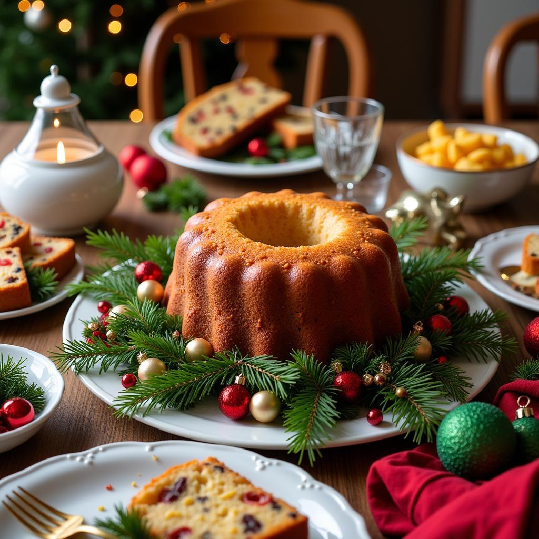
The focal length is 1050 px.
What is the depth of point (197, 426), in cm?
86.2
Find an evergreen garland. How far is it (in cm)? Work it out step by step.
Position in the image: (300, 368)
Edge pixels: (58, 349), (511, 352)
Size in pixels = sqrt((511 - 58)**2 + (352 - 349)**2) = 453 px
Actual size ~ 39.4 cm
Distance = focal length * actual size / size in pixels = 1050 * 39.4 / 453 = 91.3 cm
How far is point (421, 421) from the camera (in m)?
0.845
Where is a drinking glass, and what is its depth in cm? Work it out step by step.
Position in the image: (347, 138)
Edge pixels: (342, 199), (349, 97)
Size in pixels = sqrt((349 - 342)**2 + (199 - 97)**2) = 102 px
Actual size ~ 12.6 cm
Distance = focal length * actual size / size in pixels = 1050 * 12.6 / 102 = 129.7 cm
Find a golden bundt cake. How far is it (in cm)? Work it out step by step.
Position in the image: (287, 276)
Edge pixels: (172, 271), (401, 278)
Size in pixels = sqrt((401 - 172)**2 + (278 - 271)**2) = 229 px
Actual size ~ 20.4 cm
Distance = focal length * actual size / size in pixels = 1050 * 20.4 / 229 = 93.5 cm
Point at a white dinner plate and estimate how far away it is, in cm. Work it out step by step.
Position in the image: (247, 427)
Edge pixels: (82, 381), (473, 395)
Size in pixels = sqrt((473 - 82)**2 + (395 - 381)**2) = 391 px
Actual size ~ 32.3 cm
Distance = focal length * actual size / size in pixels = 1050 * 32.3 / 391 = 86.7 cm
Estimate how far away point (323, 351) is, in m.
0.919
